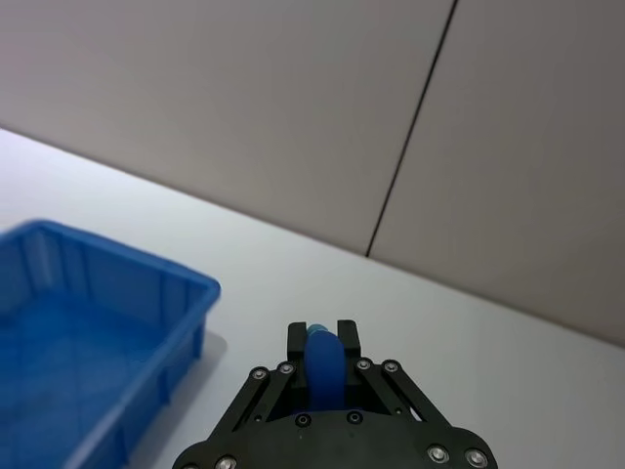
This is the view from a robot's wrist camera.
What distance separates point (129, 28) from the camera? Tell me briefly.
From the viewpoint of this photo, point (129, 28) is 476 millimeters away.
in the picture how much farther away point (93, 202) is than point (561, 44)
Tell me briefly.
The additional distance from the camera to point (93, 202), beyond point (561, 44), is 133 millimeters.
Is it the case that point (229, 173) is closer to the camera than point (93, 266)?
No
